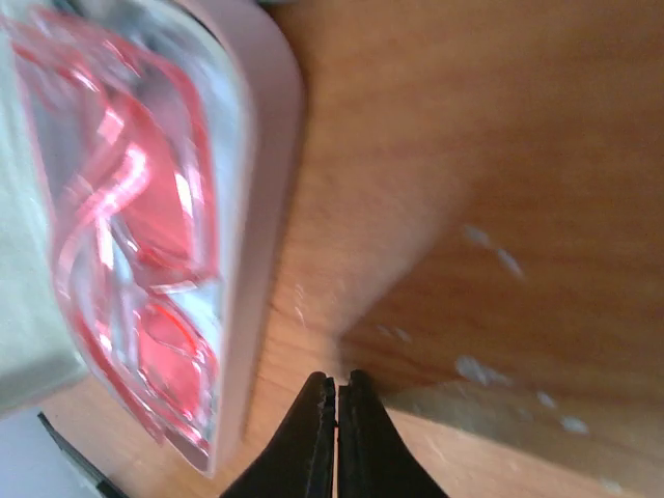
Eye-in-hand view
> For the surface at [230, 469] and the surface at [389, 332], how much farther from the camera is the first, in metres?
0.101 meters
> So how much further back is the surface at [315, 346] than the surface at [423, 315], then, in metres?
0.025 meters
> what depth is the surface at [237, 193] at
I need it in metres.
0.070 meters
